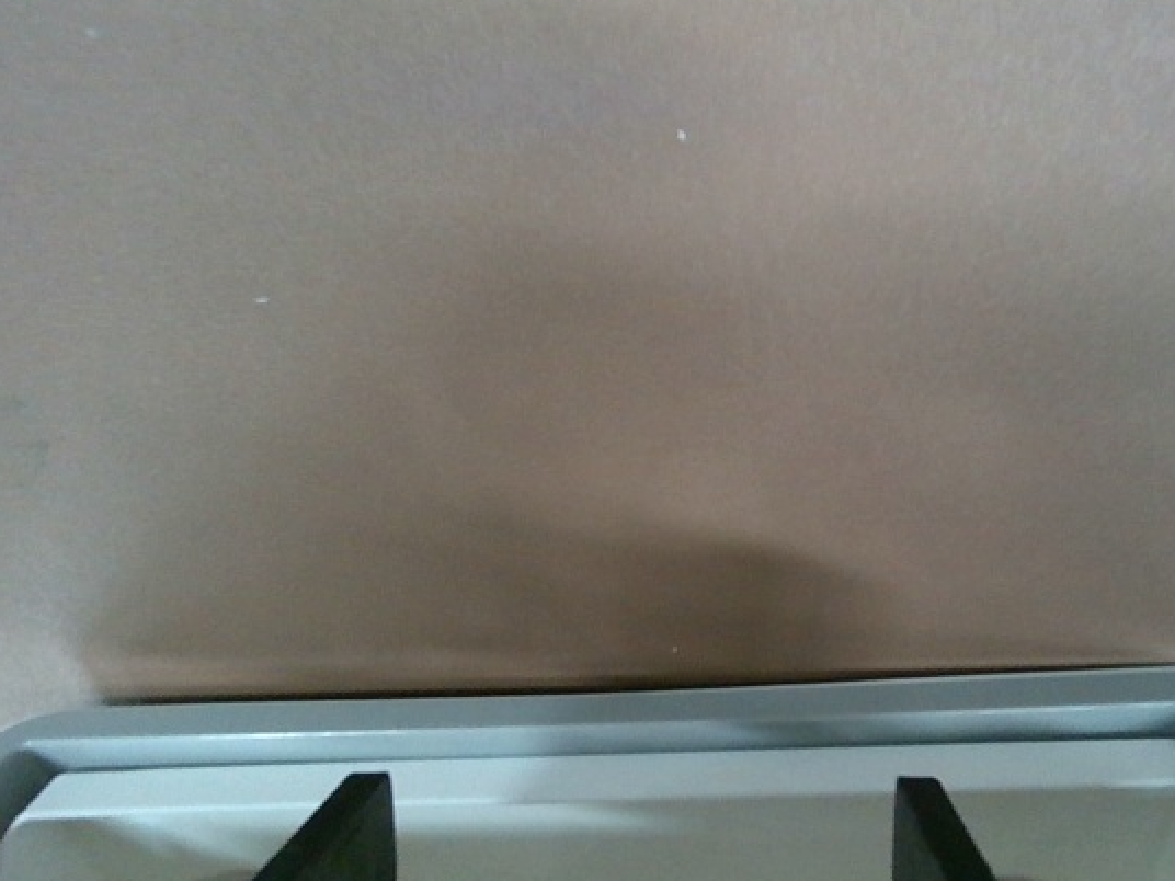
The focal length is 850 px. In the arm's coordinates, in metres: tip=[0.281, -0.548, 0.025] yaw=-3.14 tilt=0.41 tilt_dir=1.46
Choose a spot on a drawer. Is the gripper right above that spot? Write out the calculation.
Drawer: pixel (647, 713)
Where the gripper would land: (651, 762)
Offset right in the image ≈ -0.002 m
Offset up in the image ≈ 0.004 m
Image right, in the arm's axes = (cos(yaw), sin(yaw)) = (cos(-3.14), sin(-3.14)) = (-1.000, -0.002)
Image up, in the arm's axes = (-sin(yaw), cos(yaw)) = (0.002, -1.000)
Move = offset right · image right + offset up · image up = -0.002 · (-1.000, -0.002) + 0.004 · (0.002, -1.000) = (0.002, -0.004) m
Target = tip + move = (0.281, -0.548) + (0.002, -0.004) = (0.283, -0.552) m
Length of the move = √(0.002² + (-0.004)²) = 0.004 m
Lined up (within 0.02 m)? 0.004 < 0.02, so yes
